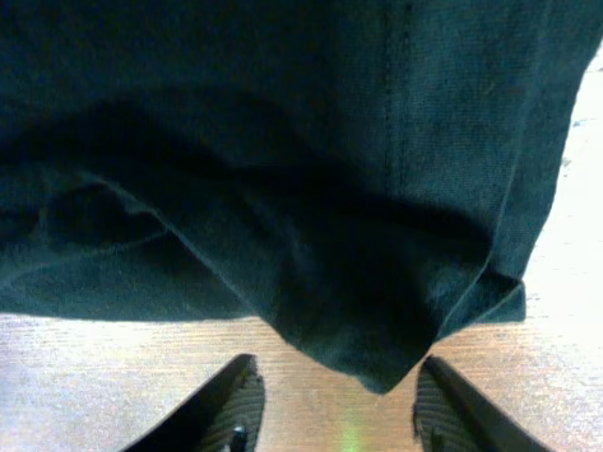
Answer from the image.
- What is the true 3D distance from the surface at (599,141) to the surface at (366,199)? Roughly is fine.
- 5 cm
- Less than 4 cm from the camera: is that where the surface at (119,136) is? Write 1 for yes and 0 for no.
- 0
- Give an estimate of the distance between the surface at (346,422) and the surface at (546,57). Roughly is fine.
- 15 cm
